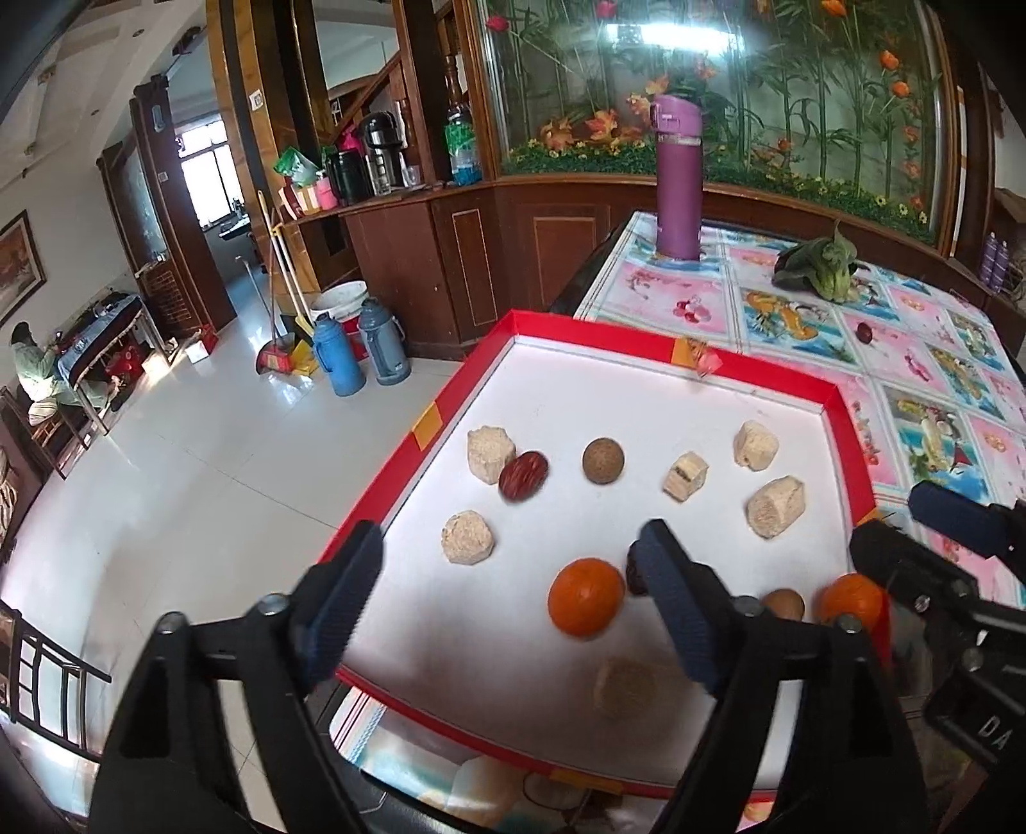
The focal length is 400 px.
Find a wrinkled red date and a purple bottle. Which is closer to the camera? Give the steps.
Wrinkled red date: at (521, 479), depth ≈ 19.7 cm
Purple bottle: at (674, 117), depth ≈ 33.0 cm
Compare the depths: 19.7 < 33.0
Closer: wrinkled red date
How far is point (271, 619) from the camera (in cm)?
6.3
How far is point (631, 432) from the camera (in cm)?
23.1
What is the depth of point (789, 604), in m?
0.127
